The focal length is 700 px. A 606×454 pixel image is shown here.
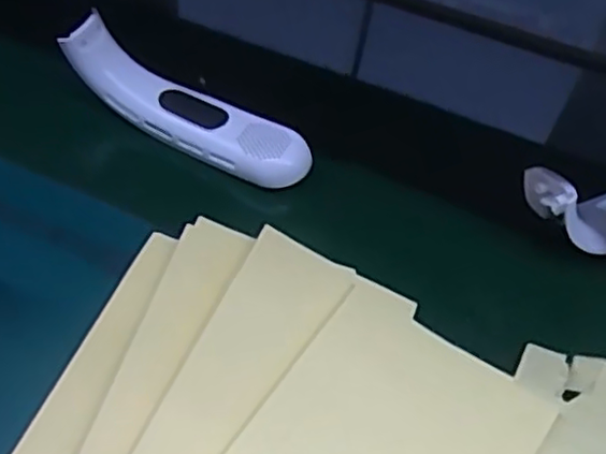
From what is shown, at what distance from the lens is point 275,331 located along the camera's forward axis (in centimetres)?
40.8

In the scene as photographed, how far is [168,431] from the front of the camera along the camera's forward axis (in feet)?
1.169

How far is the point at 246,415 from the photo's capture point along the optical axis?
37.0 centimetres

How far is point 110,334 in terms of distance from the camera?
402 mm

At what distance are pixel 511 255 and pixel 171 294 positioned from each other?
25.9 cm

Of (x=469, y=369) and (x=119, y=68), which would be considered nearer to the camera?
(x=469, y=369)

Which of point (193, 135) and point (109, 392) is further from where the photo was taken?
point (193, 135)

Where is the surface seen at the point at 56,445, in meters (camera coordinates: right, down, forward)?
(-0.127, 0.113, 0.350)

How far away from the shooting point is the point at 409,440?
37.9 centimetres

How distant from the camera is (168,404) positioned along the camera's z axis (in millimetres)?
366

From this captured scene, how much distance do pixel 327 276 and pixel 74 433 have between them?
0.176 m

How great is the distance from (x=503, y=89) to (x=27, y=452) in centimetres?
151.2

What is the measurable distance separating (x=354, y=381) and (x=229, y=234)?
0.421 feet

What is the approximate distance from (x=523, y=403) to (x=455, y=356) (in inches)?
1.80

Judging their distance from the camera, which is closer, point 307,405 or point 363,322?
point 307,405

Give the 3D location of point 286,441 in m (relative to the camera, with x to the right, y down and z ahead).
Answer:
(-0.009, 0.113, 0.365)

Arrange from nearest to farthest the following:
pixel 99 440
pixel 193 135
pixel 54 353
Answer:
pixel 99 440 → pixel 54 353 → pixel 193 135

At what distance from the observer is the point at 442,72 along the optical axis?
1646 millimetres

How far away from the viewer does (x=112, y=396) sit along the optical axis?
0.369 metres

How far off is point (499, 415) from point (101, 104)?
370 mm

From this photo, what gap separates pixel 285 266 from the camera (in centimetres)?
43.9

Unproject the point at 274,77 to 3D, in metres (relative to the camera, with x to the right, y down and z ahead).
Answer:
(-0.057, -0.284, 1.368)

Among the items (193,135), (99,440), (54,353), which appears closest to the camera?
(99,440)
